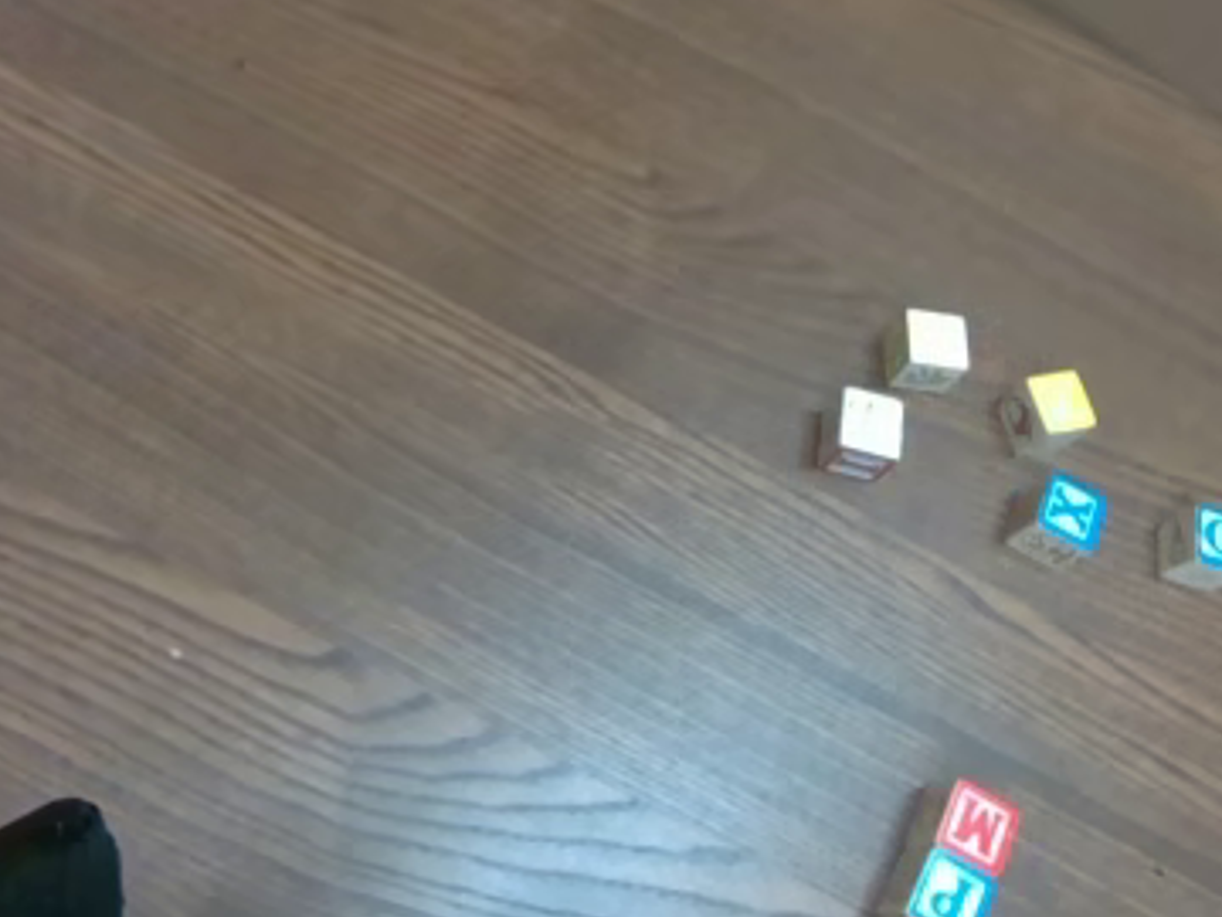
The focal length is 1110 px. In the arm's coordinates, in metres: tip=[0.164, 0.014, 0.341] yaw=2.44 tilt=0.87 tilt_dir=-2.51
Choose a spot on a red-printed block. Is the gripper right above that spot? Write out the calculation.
Red-printed block: pixel (975, 830)
Spot straight below the gripper: (418, 901)
Error right in the picture: about 0.215 m
Error up in the picture: about 0.030 m
Picture right, in the arm's axes = (cos(yaw), sin(yaw)) = (cos(2.44), sin(2.44)) = (-0.764, 0.645)
Picture up, in the arm's axes = (-sin(yaw), cos(yaw)) = (-0.645, -0.764)
Move = error right * picture right + error up * picture up = 0.215 * (-0.764, 0.645) + 0.030 * (-0.645, -0.764) = (-0.184, 0.116) m
Target = tip + move = (0.164, 0.014) + (-0.184, 0.116) = (-0.020, 0.130) m
Length of the move = sqrt((-0.184)^2 + 0.116^2) = 0.218 m
Lined up (within 0.02 m)? 0.218 >= 0.02, so no
